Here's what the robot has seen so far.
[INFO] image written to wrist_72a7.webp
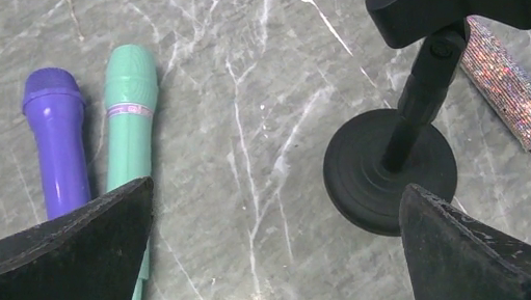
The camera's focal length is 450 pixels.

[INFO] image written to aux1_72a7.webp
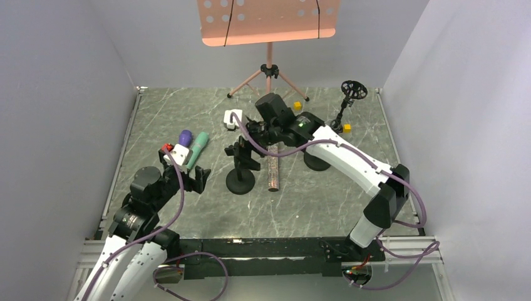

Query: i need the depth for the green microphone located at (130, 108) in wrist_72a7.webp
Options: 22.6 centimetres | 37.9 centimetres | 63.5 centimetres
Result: 37.9 centimetres
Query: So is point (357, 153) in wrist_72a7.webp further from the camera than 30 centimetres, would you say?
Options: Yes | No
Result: Yes
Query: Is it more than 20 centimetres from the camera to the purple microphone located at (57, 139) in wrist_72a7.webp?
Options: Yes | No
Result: Yes
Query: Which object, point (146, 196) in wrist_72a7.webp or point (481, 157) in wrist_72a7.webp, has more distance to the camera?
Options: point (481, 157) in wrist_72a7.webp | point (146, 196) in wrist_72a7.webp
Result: point (481, 157) in wrist_72a7.webp
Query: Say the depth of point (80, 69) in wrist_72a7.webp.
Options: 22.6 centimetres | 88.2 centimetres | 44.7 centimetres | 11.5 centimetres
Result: 44.7 centimetres
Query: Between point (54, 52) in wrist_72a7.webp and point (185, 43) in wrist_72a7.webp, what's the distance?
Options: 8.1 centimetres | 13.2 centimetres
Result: 13.2 centimetres
